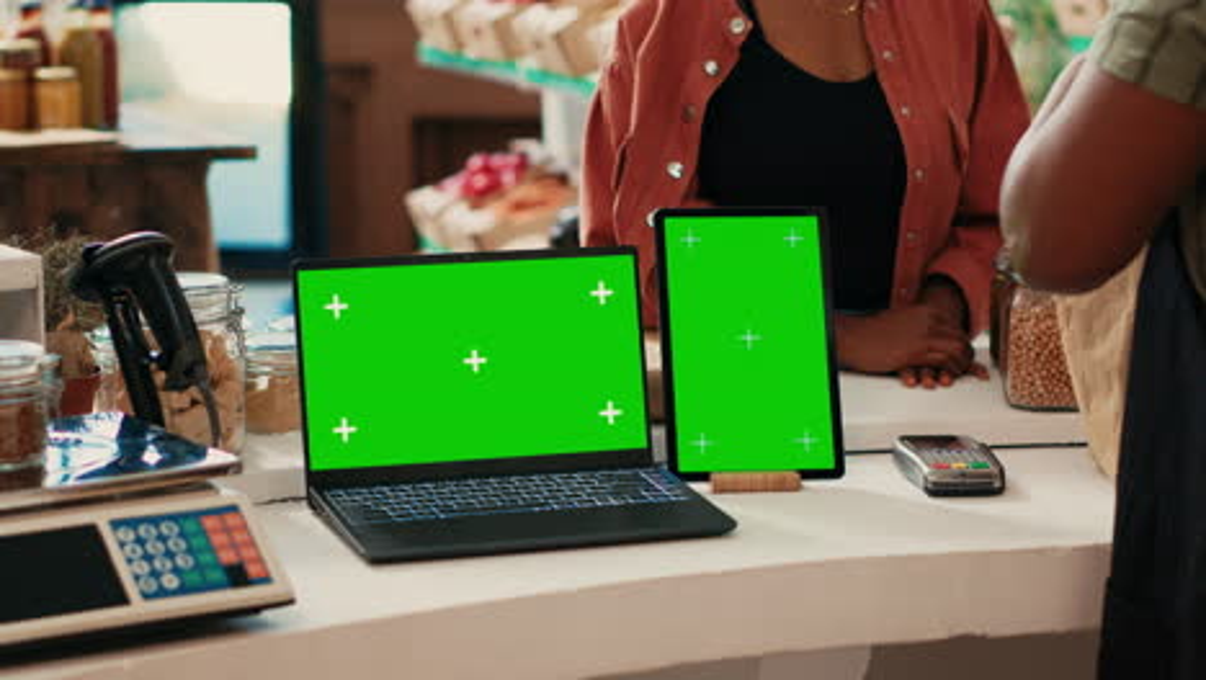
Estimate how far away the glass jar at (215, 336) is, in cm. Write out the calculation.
Edge pixels: (196, 271), (196, 441)
Actual span ≈ 18.3 cm
Span in the image = 441 − 271 = 170 px
Focal length ≈ 2030 px
Depth = focal length × actual span ÷ span in the image = 2030 × 18.3 ÷ 170 = 218.5 cm
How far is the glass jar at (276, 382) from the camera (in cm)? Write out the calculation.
Edge pixels: (268, 332), (273, 433)
Actual span ≈ 11.6 cm
Span in the image = √((273 − 268)² + (433 − 332)²) = 101 px
Depth = focal length × actual span ÷ span in the image = 2030 × 11.6 ÷ 101 = 233.1 cm
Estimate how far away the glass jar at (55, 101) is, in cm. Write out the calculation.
Edge pixels: (57, 66), (57, 129)
Actual span ≈ 15.2 cm
Span in the image = 129 − 66 = 63 px
Depth = focal length × actual span ÷ span in the image = 2030 × 15.2 ÷ 63 = 489.8 cm
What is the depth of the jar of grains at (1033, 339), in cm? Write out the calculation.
Edge pixels: (1002, 265), (1034, 411)
Actual span ≈ 18.0 cm
Span in the image = √((1034 − 1002)² + (411 − 265)²) = 149 px
Depth = focal length × actual span ÷ span in the image = 2030 × 18.0 ÷ 149 = 245.2 cm
